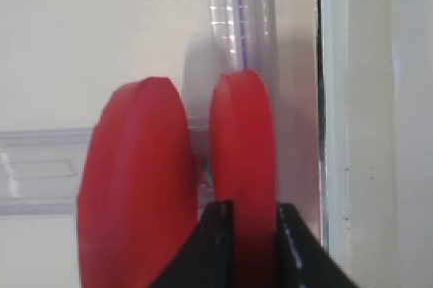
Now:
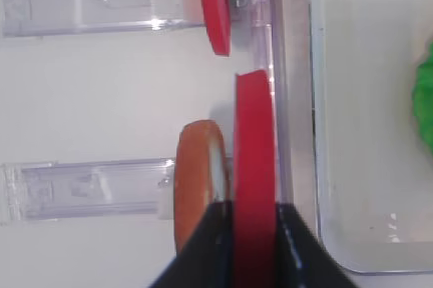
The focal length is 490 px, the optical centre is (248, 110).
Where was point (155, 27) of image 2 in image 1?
hidden
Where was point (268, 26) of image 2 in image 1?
hidden
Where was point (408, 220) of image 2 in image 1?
out of view
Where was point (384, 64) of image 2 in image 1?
out of view
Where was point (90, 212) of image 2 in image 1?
out of view
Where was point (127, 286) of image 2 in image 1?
out of view
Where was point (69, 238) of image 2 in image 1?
out of view
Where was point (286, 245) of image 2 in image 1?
on the gripper
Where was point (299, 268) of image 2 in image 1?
on the gripper
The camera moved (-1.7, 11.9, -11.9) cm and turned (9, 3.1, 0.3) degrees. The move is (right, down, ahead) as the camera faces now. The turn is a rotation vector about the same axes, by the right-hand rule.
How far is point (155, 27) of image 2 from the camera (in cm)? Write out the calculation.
Same point in image 1: hidden, so can't triangulate
Estimated depth ≈ 30.4 cm
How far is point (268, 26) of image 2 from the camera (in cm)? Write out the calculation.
Same point in image 1: hidden, so can't triangulate
Estimated depth ≈ 29.9 cm
